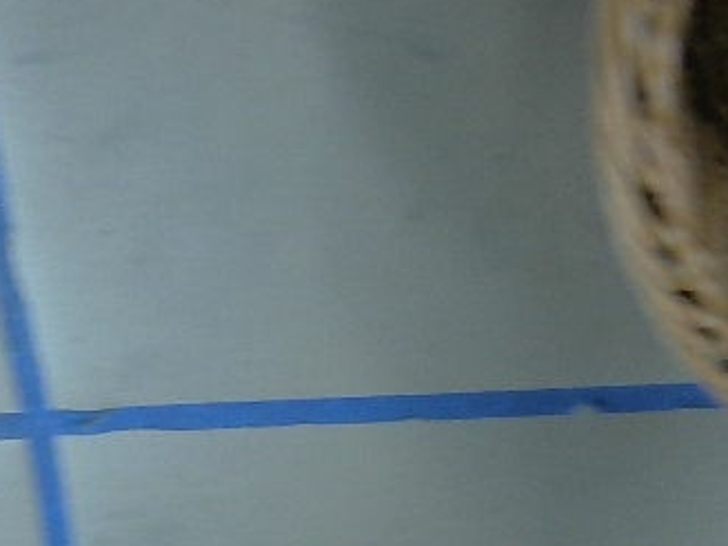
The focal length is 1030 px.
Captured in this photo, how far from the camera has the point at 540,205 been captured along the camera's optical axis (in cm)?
30.4

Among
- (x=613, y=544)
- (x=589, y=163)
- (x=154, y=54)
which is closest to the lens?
(x=154, y=54)

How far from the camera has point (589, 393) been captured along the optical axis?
0.333 m

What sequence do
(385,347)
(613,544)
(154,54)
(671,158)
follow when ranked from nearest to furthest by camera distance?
(671,158) < (154,54) < (385,347) < (613,544)

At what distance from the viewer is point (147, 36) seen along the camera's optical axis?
27.3 cm

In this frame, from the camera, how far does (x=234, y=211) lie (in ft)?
0.974

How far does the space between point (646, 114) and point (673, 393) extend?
135mm

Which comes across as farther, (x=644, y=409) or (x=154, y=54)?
(x=644, y=409)

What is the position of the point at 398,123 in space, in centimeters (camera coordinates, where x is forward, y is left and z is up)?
(29.0, -0.9, 4.2)

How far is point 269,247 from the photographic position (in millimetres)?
303

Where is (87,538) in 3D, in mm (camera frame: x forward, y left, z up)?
(342, 93, -90)

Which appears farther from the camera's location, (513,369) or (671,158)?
(513,369)

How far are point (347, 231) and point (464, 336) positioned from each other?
0.051 m

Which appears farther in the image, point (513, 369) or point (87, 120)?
point (513, 369)

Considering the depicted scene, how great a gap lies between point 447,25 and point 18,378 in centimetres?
16.7

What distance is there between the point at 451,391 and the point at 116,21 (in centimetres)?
15.2

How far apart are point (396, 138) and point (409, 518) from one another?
0.132m

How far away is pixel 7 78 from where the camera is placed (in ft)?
0.900

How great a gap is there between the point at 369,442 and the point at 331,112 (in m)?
0.110

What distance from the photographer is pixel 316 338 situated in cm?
31.7

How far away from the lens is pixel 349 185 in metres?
0.297

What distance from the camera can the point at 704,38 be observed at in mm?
285

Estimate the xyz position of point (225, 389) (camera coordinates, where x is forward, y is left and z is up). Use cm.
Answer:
(32.2, 4.3, -3.7)
